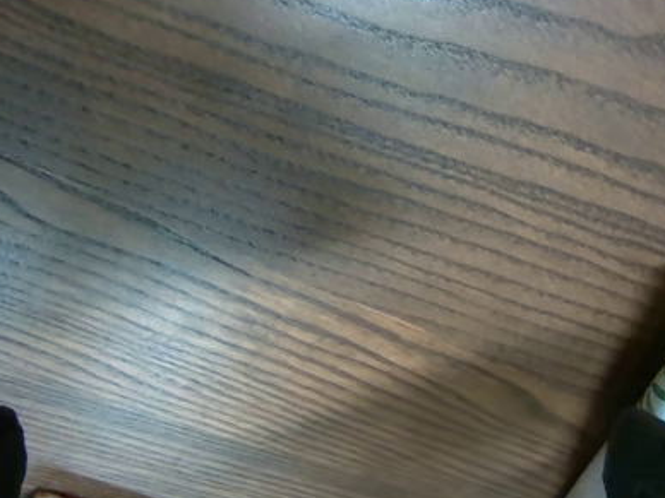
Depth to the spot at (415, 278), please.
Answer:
18.2 cm
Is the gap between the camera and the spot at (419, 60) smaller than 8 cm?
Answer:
No
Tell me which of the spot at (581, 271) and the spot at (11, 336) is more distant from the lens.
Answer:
The spot at (581, 271)
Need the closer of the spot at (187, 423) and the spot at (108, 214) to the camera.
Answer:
The spot at (108, 214)
